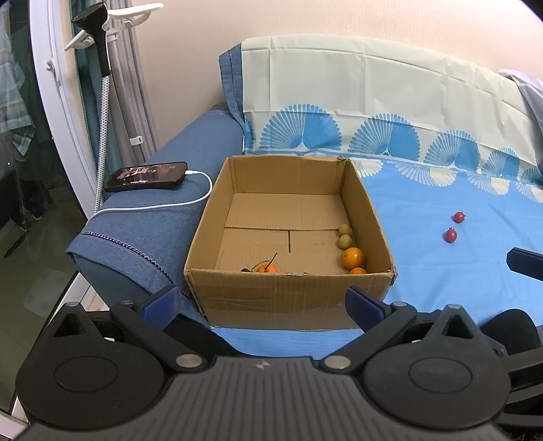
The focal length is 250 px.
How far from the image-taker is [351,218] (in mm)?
515

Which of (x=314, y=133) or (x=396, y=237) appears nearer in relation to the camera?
(x=396, y=237)

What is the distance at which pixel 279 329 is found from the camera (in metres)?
0.38

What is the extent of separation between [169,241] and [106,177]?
0.69 m

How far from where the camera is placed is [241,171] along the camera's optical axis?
1.929 feet

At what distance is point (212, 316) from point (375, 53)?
87.0cm

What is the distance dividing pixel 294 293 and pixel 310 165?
341 millimetres

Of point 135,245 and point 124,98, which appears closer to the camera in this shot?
point 135,245

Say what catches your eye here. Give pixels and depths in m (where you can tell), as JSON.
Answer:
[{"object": "white cable", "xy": [176, 204]}, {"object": "larger orange", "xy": [353, 258], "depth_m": 0.409}, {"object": "open cardboard box", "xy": [288, 299], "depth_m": 0.330}, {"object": "blue sheet", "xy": [441, 282], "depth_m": 0.413}, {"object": "phone", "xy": [147, 176], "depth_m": 0.427}, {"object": "stem", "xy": [266, 267]}]

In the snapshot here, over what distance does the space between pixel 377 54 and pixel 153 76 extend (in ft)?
2.99

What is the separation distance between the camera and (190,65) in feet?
2.82

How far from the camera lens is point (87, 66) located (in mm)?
596

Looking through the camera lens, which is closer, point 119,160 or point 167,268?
point 167,268

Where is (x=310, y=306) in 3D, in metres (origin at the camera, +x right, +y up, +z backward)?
(0.063, -0.111, -0.338)

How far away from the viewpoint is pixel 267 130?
2.606 feet

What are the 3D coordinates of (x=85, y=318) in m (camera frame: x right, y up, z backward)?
(-0.067, -0.034, -0.072)

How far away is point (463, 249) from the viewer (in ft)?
1.54

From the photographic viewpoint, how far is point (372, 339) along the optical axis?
0.225 ft
